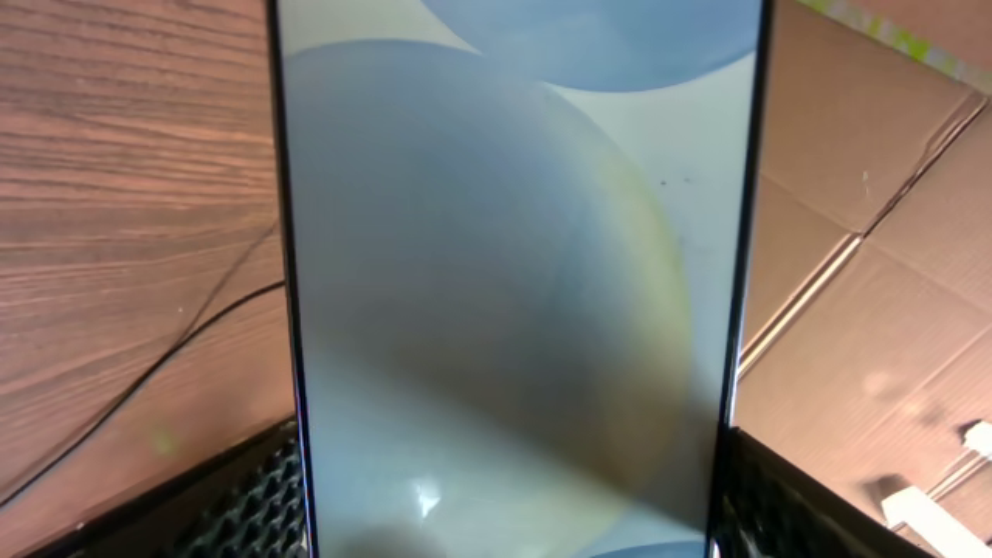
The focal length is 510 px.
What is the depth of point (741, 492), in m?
0.074
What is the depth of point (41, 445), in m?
0.331
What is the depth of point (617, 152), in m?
0.073
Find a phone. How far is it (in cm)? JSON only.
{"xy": [518, 134], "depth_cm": 7.2}
